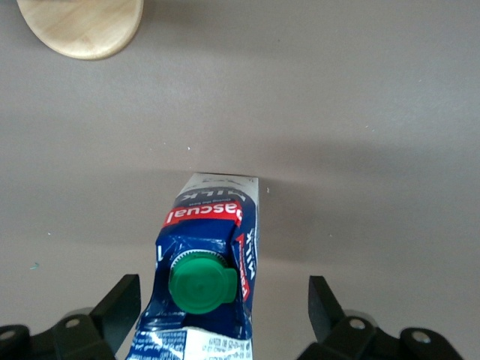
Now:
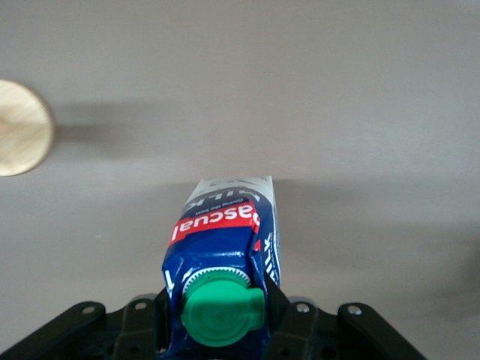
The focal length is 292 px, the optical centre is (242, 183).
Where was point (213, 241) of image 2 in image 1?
moved
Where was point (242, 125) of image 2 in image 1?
[389, 26]
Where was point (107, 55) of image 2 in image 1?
out of view
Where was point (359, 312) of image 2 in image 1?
on the gripper
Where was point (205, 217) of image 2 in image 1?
moved
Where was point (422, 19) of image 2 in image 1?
out of view
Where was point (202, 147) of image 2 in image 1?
[333, 50]
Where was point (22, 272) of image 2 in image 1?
[96, 180]
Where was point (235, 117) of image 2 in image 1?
[381, 13]
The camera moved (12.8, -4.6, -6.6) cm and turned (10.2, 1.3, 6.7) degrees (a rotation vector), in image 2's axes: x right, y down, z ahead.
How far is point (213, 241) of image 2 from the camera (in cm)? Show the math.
Same point in image 1: it moved, so can't triangulate
Depth: about 13.2 cm
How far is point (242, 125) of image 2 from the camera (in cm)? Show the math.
Same point in image 1: (389, 26)
Lens distortion: small
Without the rotation = (389, 26) rotated by (-10.2, -1.3, -6.7) degrees = (355, 75)
Parallax in x = 355 - 242 = 113 px
Pixels from centre = 355 - 242 = 113 px
Depth = (focal length * move right - pixels from centre * move ahead) / parallax = (292 * 12.8 - 113 * (-6.6)) / 113 = (3737.6 - (-745.8)) / 113 = 4483.4 / 113 = 39.7 cm
